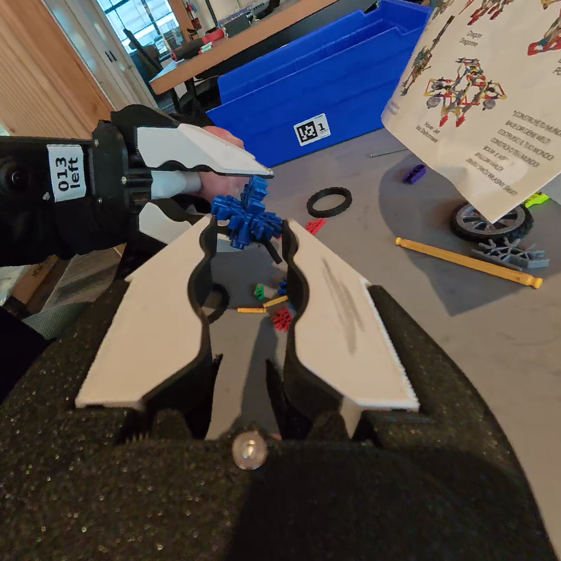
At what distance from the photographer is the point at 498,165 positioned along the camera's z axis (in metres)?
0.130

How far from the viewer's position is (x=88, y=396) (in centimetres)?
6.2

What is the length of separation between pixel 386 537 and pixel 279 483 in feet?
0.051

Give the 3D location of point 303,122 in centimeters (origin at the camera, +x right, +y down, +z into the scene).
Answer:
(2.6, -20.0, 37.0)

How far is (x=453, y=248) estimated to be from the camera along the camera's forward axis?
0.230m

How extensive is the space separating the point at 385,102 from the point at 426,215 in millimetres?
185

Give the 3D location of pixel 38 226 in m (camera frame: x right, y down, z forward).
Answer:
(-0.292, -0.067, 0.337)

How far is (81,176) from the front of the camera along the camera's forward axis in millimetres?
216

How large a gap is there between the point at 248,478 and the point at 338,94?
39.1 centimetres

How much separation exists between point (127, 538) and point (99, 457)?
13mm

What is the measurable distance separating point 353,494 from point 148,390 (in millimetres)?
42

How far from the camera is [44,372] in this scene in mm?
65

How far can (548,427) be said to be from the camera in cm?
15.2

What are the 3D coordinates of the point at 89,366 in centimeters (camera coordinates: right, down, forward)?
(-4.3, 1.9, 6.7)

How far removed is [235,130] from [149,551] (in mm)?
404

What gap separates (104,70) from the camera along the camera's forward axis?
3.761 m

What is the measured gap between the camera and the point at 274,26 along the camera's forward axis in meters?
0.620

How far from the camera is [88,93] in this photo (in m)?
0.624
